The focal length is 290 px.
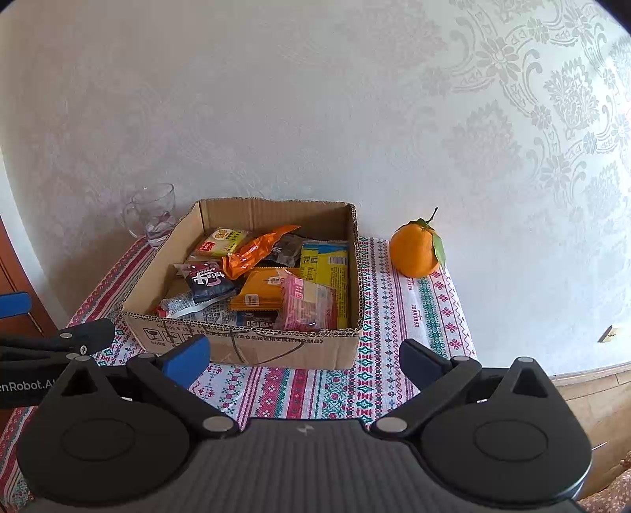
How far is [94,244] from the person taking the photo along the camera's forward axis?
0.600 meters

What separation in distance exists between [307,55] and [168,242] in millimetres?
333

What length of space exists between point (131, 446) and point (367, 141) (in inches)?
18.08

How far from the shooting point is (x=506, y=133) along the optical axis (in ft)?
1.191

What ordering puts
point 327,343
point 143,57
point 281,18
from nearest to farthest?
point 327,343
point 281,18
point 143,57

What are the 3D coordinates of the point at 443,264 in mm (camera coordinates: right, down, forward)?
(201, -9, 399)

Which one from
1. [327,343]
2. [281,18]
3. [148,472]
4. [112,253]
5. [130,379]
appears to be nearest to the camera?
[148,472]

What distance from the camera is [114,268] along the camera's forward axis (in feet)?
1.420

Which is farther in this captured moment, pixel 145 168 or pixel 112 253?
pixel 112 253

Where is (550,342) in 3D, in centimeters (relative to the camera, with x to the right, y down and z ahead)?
(74.5, 22.0, 64.4)

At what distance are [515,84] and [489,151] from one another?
13.4 centimetres

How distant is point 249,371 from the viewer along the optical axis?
0.304 meters

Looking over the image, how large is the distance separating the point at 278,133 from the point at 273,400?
0.375 m

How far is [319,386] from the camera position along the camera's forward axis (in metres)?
0.293

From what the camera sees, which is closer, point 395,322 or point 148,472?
point 148,472

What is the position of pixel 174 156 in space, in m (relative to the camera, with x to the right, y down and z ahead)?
(-0.233, -0.203, 0.457)

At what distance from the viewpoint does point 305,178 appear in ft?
1.524

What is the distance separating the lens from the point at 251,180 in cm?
47.6

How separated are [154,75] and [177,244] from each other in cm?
30.1

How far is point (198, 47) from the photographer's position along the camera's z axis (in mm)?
338

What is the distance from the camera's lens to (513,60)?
28.4 cm

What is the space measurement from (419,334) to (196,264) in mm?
316

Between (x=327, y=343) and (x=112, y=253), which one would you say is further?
(x=112, y=253)
